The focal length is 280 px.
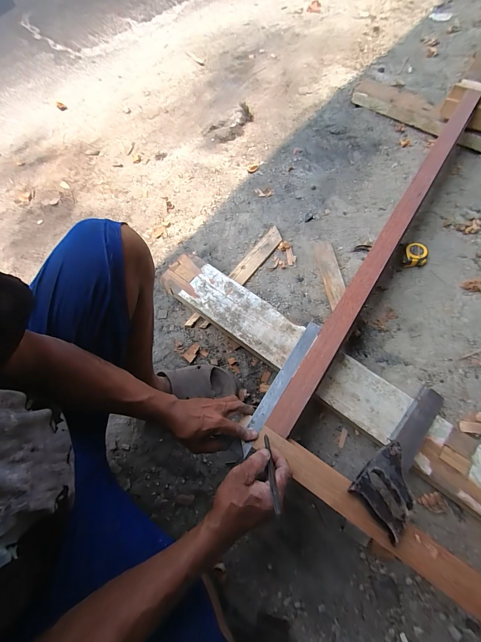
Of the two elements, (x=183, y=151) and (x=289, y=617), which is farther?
(x=183, y=151)

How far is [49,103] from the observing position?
120.4 cm

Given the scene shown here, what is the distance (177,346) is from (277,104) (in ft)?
3.484

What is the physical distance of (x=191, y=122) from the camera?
42.87 inches

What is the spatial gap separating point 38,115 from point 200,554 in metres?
1.640

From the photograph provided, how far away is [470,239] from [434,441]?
615mm

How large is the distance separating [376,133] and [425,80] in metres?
0.441

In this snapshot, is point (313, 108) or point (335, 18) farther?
point (335, 18)

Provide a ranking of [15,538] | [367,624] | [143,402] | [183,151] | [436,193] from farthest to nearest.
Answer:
1. [183,151]
2. [436,193]
3. [367,624]
4. [143,402]
5. [15,538]

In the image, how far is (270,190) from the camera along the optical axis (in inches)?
37.45

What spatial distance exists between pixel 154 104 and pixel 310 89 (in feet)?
2.144

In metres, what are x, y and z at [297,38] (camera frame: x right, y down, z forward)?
(0.273, -1.338, 1.286)

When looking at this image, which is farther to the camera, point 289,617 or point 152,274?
point 289,617

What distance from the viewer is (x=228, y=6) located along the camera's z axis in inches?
59.70

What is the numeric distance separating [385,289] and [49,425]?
80.0 centimetres

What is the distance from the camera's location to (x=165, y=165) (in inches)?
39.97

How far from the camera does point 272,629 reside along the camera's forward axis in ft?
1.707

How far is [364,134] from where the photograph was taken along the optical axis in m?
1.031

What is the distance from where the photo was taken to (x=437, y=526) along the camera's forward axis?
57.4cm

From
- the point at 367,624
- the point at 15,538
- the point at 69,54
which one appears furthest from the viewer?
the point at 69,54

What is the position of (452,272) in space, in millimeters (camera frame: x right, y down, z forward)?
(600, -137, 778)

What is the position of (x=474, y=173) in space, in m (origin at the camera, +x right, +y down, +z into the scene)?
(0.795, -0.500, 0.927)

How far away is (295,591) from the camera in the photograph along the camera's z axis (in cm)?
56.0
